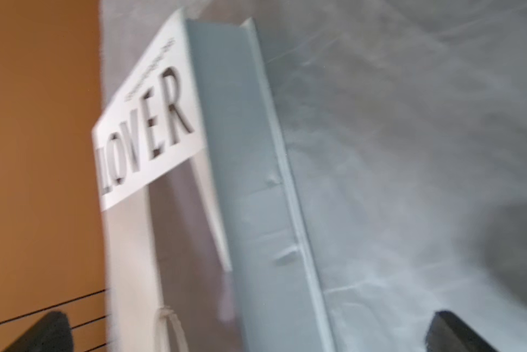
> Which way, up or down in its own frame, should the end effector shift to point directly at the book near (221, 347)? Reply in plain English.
For pointing at the book near (221, 347), the required vertical shift in the end effector's frame is down.
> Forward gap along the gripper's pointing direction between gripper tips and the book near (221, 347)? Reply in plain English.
Along the gripper's pointing direction, the book near (221, 347) lies ahead of the fingertips by 3.3cm.
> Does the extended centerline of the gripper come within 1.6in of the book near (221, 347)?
No
